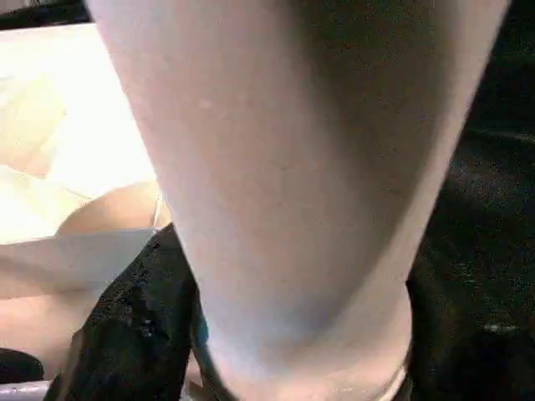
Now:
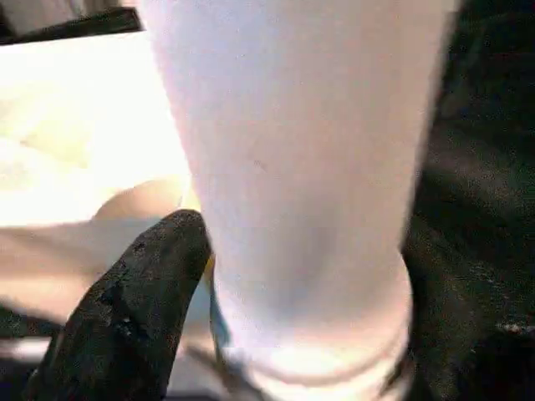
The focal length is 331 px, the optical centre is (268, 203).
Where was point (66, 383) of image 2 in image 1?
on the gripper
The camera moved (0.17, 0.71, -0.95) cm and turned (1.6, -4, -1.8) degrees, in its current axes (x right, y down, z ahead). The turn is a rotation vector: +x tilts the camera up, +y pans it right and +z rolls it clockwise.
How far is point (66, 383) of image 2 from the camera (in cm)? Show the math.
Same point in image 1: it moves with the camera, so can't triangulate
Estimated depth ≈ 5.2 cm
